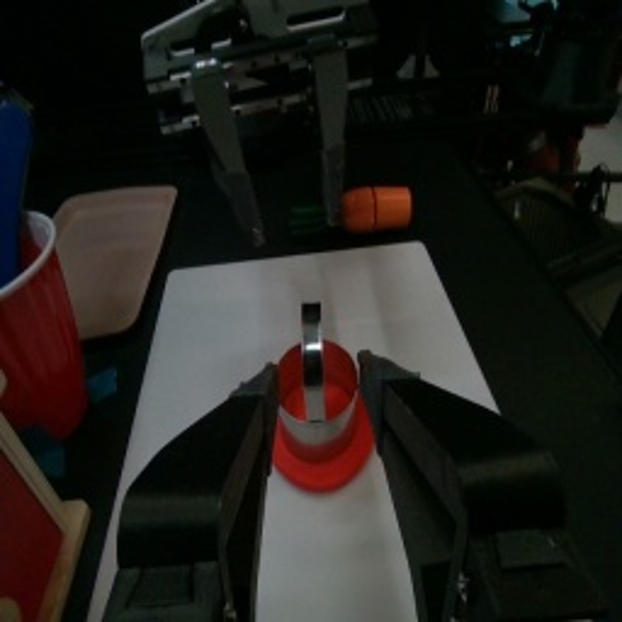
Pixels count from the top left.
I want to know how far the spot at pixel (x=528, y=32) is from the camera. I need it in cm.
about 64.6 cm
In terms of depth, which comes first from the camera: the spot at pixel (x=375, y=263) or the spot at pixel (x=290, y=501)?
the spot at pixel (x=290, y=501)
Which one is closer to the lens, the spot at pixel (x=516, y=57) or the spot at pixel (x=334, y=283), in this image?
the spot at pixel (x=334, y=283)
